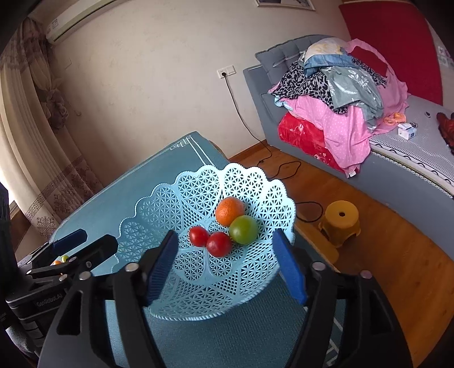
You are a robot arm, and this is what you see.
Taking depth into account, the pale blue lattice basket at pixel (159, 204) and the green fruit at pixel (243, 229) are 14 cm apart.
To grasp the green fruit, the gripper must open about 3 cm.
Depth comparison of the yellow stool and the pale blue lattice basket: the farther is the yellow stool.
